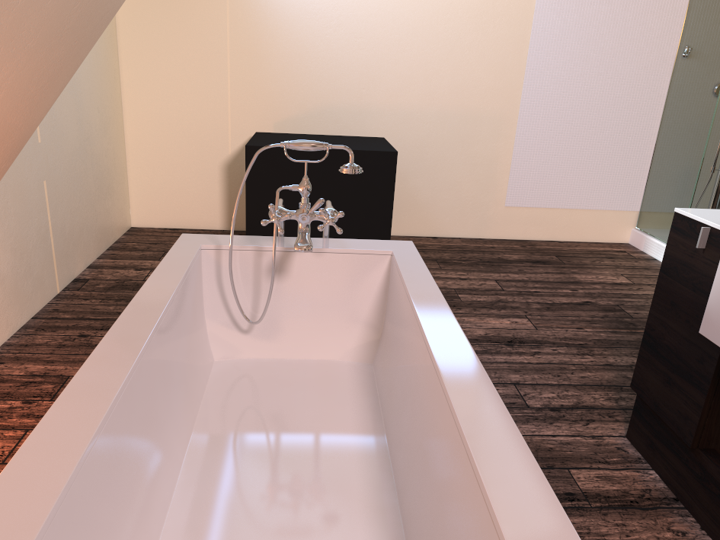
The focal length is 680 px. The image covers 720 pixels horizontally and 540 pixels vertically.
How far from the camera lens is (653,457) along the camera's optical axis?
7.41 feet

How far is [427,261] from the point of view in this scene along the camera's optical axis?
4586 mm

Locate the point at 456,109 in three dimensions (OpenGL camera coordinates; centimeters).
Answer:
(70, 117, -499)

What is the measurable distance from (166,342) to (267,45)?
11.8 feet

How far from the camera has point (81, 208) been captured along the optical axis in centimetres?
395

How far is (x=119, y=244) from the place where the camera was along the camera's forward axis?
15.1ft

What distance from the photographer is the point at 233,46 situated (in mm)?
4759

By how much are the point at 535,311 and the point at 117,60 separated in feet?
10.7

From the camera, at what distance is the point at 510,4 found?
481 centimetres

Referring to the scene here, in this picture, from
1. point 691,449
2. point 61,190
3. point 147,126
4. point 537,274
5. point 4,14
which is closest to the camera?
point 4,14

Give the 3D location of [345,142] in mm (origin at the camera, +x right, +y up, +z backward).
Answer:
(-91, 791, -4254)

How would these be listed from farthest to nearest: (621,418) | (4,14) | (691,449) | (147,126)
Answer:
(147,126) → (621,418) → (691,449) → (4,14)

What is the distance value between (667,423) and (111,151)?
3.81 meters

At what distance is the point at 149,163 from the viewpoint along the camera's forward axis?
16.3 ft

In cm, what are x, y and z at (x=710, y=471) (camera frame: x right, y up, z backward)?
(102, -59, -194)

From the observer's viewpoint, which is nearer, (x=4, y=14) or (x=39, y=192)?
(x=4, y=14)

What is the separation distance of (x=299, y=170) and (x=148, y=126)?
61.5 inches

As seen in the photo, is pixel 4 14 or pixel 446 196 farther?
pixel 446 196

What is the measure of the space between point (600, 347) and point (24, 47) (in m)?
2.69

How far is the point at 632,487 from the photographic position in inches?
84.8

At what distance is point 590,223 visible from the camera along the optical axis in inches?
210

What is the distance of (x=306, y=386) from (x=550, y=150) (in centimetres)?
366

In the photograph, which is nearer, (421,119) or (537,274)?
(537,274)
